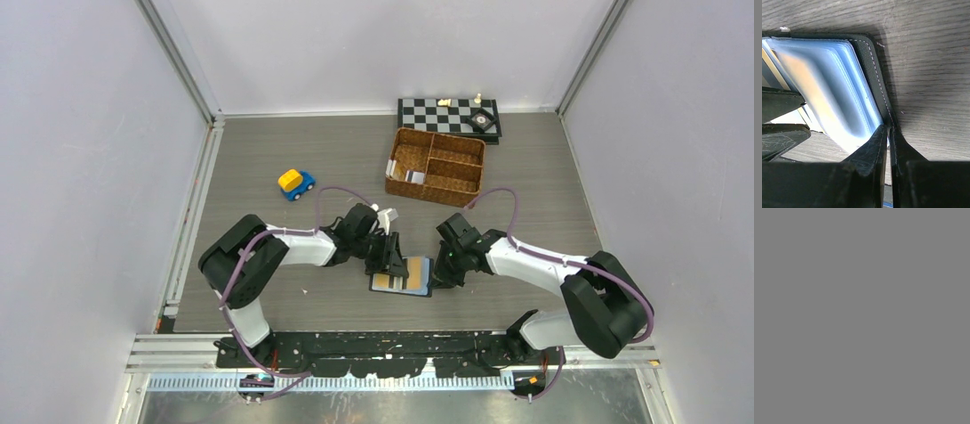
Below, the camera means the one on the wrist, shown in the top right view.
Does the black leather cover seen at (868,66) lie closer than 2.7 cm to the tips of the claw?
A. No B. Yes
A
